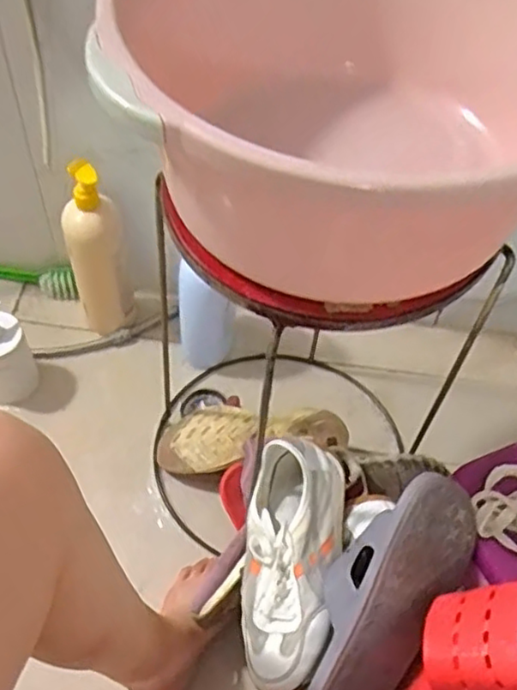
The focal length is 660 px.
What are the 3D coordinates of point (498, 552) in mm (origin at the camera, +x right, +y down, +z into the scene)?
(216, 188, 588)

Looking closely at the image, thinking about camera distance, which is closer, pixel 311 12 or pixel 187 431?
pixel 311 12

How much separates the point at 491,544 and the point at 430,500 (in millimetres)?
90

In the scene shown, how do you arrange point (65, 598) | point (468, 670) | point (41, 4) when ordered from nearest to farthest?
point (65, 598) → point (468, 670) → point (41, 4)

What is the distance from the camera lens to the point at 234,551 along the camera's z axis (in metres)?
0.697

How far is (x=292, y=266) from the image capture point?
54.5cm

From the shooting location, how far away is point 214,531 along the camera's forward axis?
33.38 inches

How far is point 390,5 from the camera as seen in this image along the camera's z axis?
652 millimetres

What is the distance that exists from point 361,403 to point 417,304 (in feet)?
1.556

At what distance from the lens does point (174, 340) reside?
1.030 meters

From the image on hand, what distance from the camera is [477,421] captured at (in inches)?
36.48

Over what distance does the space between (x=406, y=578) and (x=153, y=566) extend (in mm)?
390

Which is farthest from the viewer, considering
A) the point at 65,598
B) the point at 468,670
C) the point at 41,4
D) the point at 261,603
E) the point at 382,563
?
the point at 41,4

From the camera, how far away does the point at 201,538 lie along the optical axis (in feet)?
2.778

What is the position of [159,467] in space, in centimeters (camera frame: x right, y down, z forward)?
(-13.6, 17.0, 88.8)

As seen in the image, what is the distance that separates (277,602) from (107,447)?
39.5 cm

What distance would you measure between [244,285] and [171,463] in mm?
426

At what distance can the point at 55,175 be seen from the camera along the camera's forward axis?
1142 mm

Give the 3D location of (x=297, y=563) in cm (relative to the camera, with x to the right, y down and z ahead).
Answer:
(3.8, 20.9, 60.9)

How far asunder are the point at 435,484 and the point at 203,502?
390 mm

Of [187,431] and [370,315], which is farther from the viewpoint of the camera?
[187,431]

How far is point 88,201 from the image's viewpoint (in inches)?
35.05

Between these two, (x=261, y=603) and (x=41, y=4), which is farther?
(x=41, y=4)
